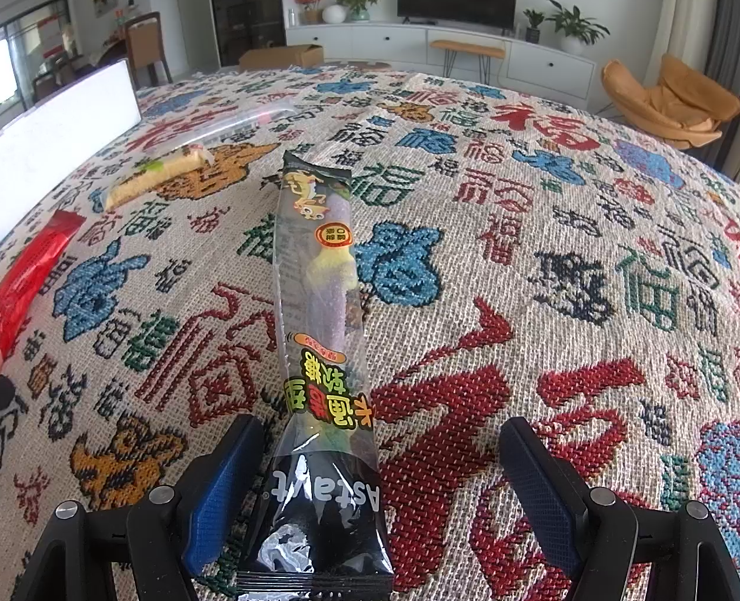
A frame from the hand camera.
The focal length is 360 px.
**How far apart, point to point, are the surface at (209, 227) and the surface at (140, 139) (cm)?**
around 26.5 cm

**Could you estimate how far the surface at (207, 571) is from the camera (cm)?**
around 8.1 cm

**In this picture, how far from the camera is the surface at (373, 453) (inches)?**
around 3.9 in

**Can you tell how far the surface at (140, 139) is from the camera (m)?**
around 0.335 m

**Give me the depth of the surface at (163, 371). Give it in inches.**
around 5.2 in

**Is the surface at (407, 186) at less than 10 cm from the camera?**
nope

